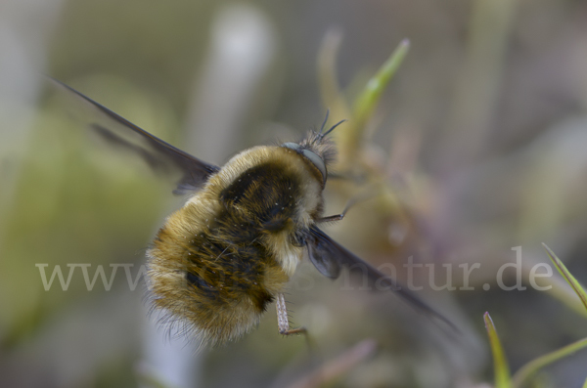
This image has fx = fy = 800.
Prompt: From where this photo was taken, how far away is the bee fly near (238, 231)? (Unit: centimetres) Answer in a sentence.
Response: Measured from the camera, the bee fly near (238, 231) is 4.1 cm away.

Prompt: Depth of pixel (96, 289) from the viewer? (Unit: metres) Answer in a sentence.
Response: From the viewpoint of this photo, pixel (96, 289) is 0.061 m away.

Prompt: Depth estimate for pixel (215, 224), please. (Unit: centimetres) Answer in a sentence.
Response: Pixel (215, 224) lies at roughly 4.1 cm from the camera.

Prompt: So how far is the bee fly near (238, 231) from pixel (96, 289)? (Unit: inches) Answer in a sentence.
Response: In the real scene, the bee fly near (238, 231) and pixel (96, 289) are separated by 0.9 in, point to point.

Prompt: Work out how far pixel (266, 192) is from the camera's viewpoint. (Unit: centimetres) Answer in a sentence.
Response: The camera sees pixel (266, 192) at a depth of 4.2 cm.

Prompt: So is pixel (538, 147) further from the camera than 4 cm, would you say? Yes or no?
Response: yes

